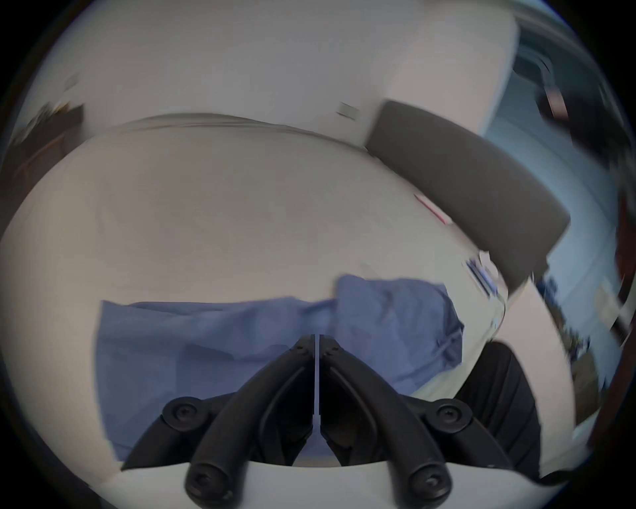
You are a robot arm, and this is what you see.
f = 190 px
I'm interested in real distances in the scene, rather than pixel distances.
### Judging from the image, how far is point (x=286, y=305) from point (x=354, y=251)? Tell me briefly.
17.8 cm

### Judging from the image, how far is point (x=205, y=236) from point (x=337, y=286)? Tell me briefly.
20.6 cm

### Judging from the image, how far is point (x=429, y=255) from point (x=287, y=258)? Tell me briefly.
39.8 cm

### camera distance: point (x=429, y=255) less than point (x=286, y=305)? Return a boolean.
False

### How far into the scene is point (x=287, y=258), counting from the camera? Tell me briefly.
Looks like 27.2 cm.

### Point (x=354, y=251) vs point (x=337, y=286): is the first one farther from the camera? Return a boolean.
True

